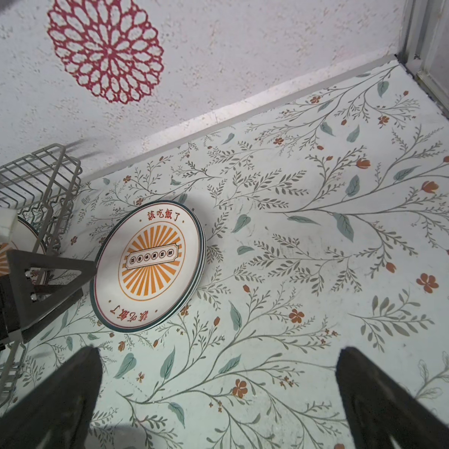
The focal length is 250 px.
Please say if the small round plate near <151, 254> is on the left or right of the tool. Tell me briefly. Going by the photo, left.
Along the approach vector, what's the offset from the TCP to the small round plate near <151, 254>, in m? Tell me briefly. Around 0.246 m forward.
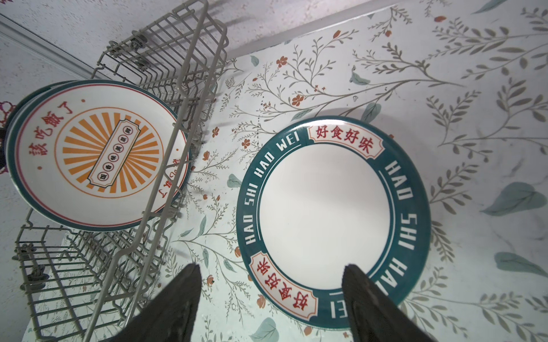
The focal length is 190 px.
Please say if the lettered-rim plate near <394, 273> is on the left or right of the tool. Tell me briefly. Going by the photo, right.
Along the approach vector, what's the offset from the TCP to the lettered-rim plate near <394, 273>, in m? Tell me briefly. Around 0.031 m forward.
